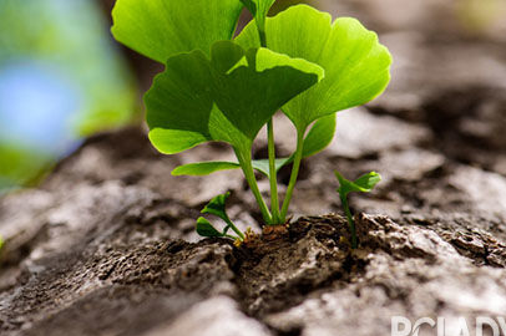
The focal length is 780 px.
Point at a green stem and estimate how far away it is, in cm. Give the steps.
Pixel: (271, 153)
Edge pixels: (261, 21), (273, 223)
Size in the image = sqrt((273 - 261)^2 + (223 - 21)^2) = 202 px
Real size ≈ 5.6 cm
Depth = focal length * real size / size in the image = 780 * 5.6 / 202 = 21.6 cm
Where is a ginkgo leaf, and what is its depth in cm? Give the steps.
Pixel: (222, 96)
Edge pixels: (147, 120), (319, 66)
Size in the image = sqrt((319 - 147)^2 + (120 - 66)^2) = 180 px
Real size ≈ 4.5 cm
Depth = focal length * real size / size in the image = 780 * 4.5 / 180 = 19.5 cm
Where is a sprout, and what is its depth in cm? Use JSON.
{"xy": [244, 60], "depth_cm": 19.0}
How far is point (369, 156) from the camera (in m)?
0.29
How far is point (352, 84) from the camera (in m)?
0.20
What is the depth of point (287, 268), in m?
0.20
